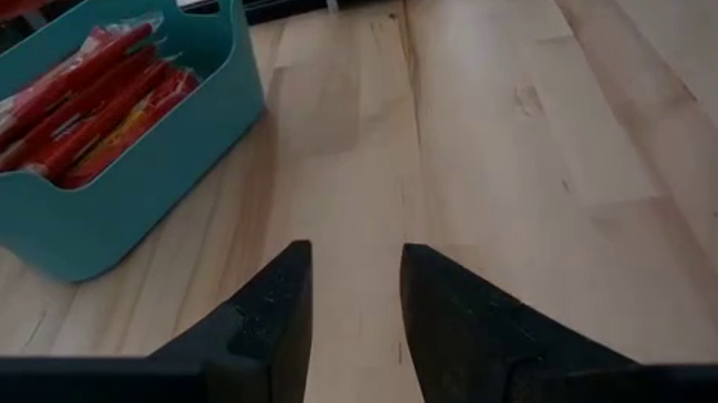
(1) Which of the surface at column 353, row 45 and the surface at column 399, row 158 is the camera farther from?
Solution: surface at column 353, row 45
(2) Where along the depth axis is the surface at column 715, row 89, counting from the camera, in m? Just the number.
Solution: 0.348
(3) how far the surface at column 138, row 77 from the surface at column 715, row 89
In m, please. Just the number.
Solution: 0.419
(4) Let me know the depth of the surface at column 138, row 77. In m, please. Just the number.
Solution: 0.383
(5) i need the depth for the surface at column 8, row 279
In m, please. Just the number.
Solution: 0.375
(6) the depth at the surface at column 134, row 40, in m? Just the number.
Solution: 0.383
(7) In this picture, how far from the camera is the surface at column 8, row 242, in m? Just the number.
Solution: 0.307
(8) The surface at column 134, row 40 from the surface at column 8, row 242, distance, in m? Just the number.
Solution: 0.181
